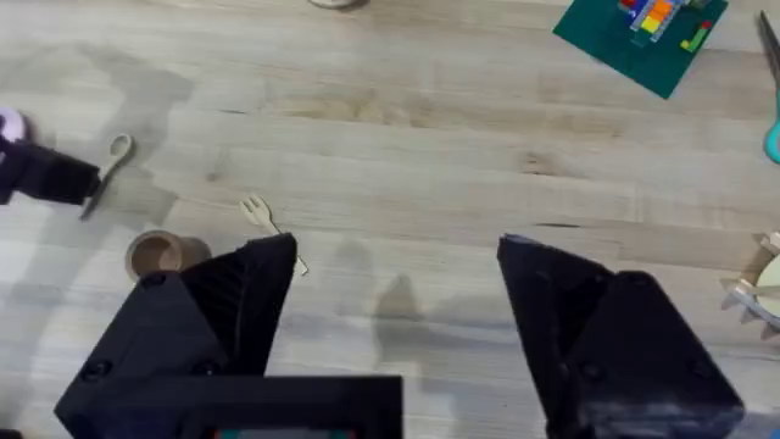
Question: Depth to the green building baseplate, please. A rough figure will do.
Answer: about 55 cm

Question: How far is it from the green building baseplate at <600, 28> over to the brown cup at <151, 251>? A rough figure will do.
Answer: about 59 cm

